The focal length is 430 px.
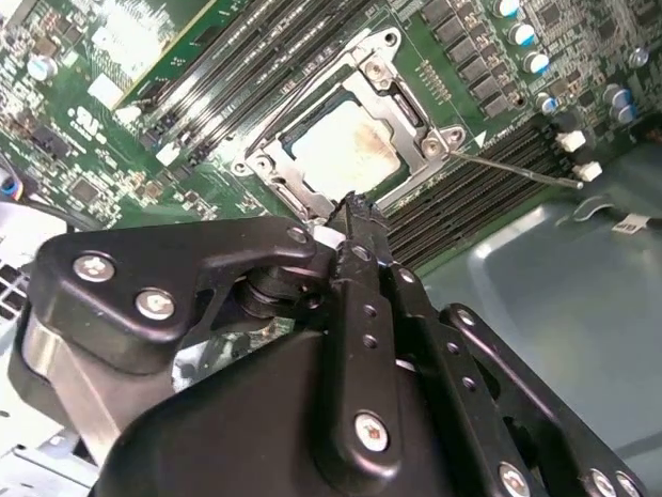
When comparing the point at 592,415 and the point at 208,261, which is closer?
the point at 208,261

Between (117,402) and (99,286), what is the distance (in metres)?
0.018

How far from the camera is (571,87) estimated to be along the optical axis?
0.196 meters

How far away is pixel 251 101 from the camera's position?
0.196 meters

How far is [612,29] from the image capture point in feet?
0.602

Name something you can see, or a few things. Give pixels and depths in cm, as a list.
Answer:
- thin metal lever rod [521,170]: 21.5 cm
- silvery cpu cover [398,95]: 19.4 cm

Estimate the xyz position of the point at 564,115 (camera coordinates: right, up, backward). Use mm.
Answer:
(104, 59, -188)

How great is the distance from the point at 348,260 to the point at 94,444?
72 millimetres

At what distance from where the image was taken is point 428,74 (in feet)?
0.633

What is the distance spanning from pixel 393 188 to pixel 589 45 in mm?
107

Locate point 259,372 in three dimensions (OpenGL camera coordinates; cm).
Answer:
(-1.2, -2.1, -7.1)

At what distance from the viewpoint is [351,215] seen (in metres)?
0.148

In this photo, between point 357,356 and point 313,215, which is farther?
point 313,215

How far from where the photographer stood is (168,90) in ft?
0.628

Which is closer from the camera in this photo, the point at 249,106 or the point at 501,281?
the point at 249,106

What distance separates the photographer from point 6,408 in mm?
195

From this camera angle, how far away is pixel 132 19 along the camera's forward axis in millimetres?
180

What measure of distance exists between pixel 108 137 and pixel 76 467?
0.178 metres
